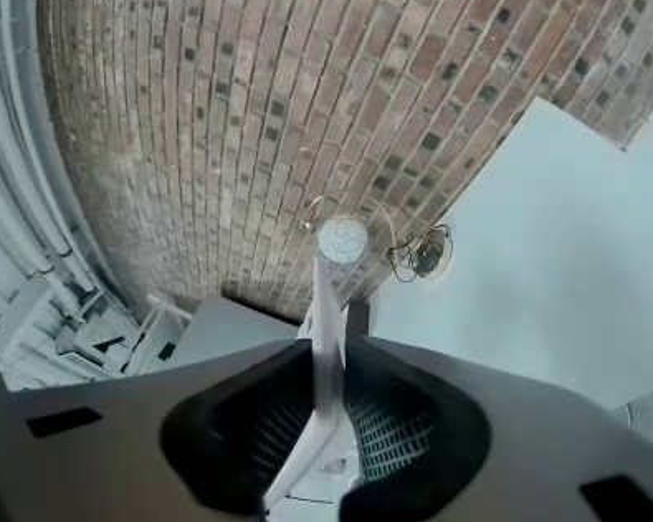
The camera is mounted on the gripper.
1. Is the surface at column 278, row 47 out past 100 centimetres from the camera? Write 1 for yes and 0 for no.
0
